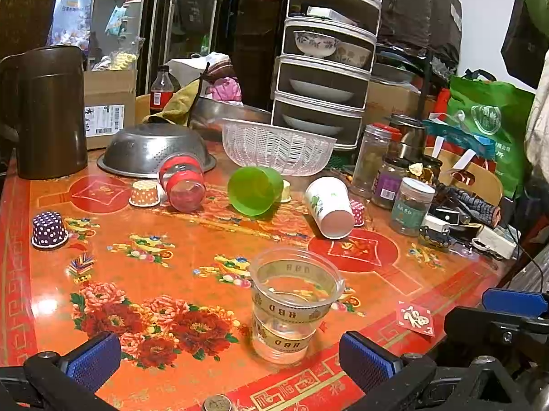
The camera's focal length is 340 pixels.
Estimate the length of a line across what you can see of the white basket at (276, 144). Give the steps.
Actual size ≈ 20.6 cm
Opposite edges: (222, 138), (329, 160)
Size in the image = √((329 − 222)² + (160 − 138)²) = 109 px
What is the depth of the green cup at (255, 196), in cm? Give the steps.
Actual size ≈ 7.3 cm
Opposite edges: (255, 167), (255, 217)
Size in the image = 217 − 167 = 50 px
Distance = focal length × actual size / size in the image = 340 × 7.3 / 50 = 49.6 cm
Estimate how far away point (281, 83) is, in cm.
74.1
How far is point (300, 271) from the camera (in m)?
0.277
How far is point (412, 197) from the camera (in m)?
0.478
